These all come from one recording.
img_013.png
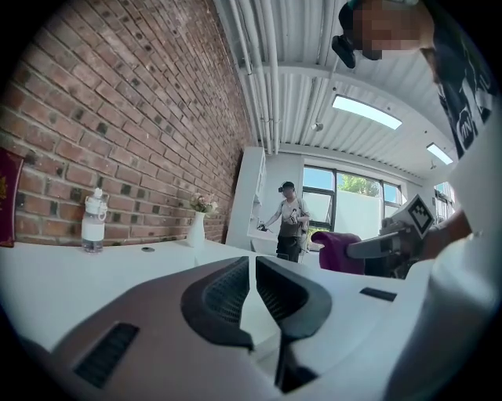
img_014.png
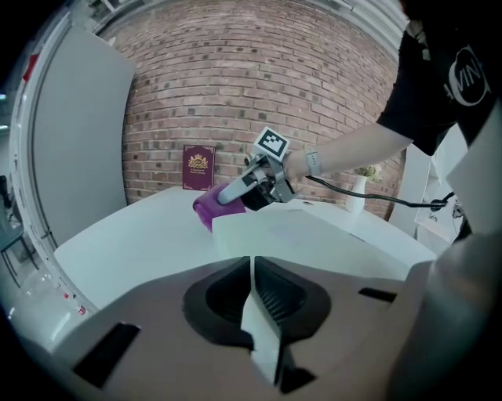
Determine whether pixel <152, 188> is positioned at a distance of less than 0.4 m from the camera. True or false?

False.

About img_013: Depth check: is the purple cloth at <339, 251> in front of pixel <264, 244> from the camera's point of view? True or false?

True.

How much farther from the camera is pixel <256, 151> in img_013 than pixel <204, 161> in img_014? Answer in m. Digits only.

1.00

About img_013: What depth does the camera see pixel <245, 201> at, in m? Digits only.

1.43

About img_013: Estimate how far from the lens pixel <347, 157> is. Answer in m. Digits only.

2.43

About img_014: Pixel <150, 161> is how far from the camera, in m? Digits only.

0.55

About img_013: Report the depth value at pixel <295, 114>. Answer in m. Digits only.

1.90

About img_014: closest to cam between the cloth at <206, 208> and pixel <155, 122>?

cloth at <206, 208>

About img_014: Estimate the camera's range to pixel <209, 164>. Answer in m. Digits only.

0.54

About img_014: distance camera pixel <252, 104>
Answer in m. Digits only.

0.51

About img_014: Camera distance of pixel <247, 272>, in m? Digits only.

0.09

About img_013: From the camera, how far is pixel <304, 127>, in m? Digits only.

2.17

